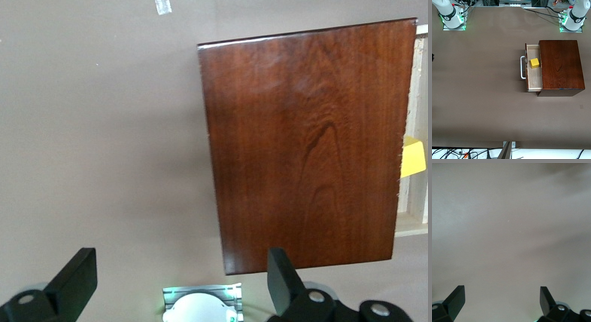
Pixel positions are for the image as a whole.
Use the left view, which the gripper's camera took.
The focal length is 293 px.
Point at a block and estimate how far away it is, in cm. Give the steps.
Position in the image: (413, 156)
Opposite edges: (412, 174), (415, 139)
Size in pixels = sqrt((415 - 412)^2 + (174 - 139)^2) = 35 px
True size: about 5.4 cm
Depth = focal length * true size / size in pixels = 293 * 5.4 / 35 = 45.2 cm
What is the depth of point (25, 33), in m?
0.537
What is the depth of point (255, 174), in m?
0.395
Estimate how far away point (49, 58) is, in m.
0.551
